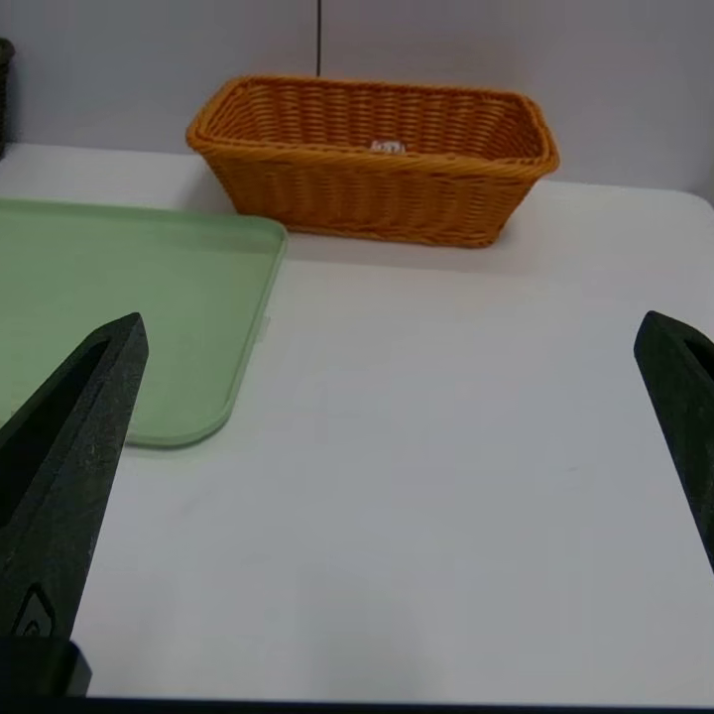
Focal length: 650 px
1. Give the true size of the orange basket along its longest axis. Give it in cm. Answer in JSON.
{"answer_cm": 26.6}
